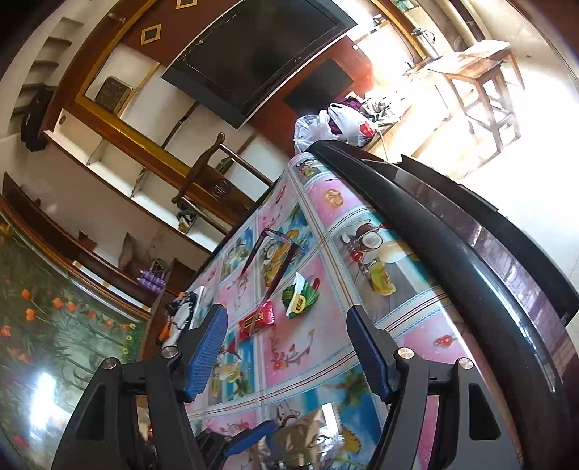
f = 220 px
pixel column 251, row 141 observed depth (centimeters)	143.2
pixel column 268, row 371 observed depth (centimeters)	24.1
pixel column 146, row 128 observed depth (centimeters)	117.8
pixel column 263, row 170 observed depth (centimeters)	155.5
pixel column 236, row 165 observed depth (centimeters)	146.1
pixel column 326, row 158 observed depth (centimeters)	41.9
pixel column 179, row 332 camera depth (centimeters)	50.6
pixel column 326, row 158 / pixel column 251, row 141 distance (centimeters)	121.4
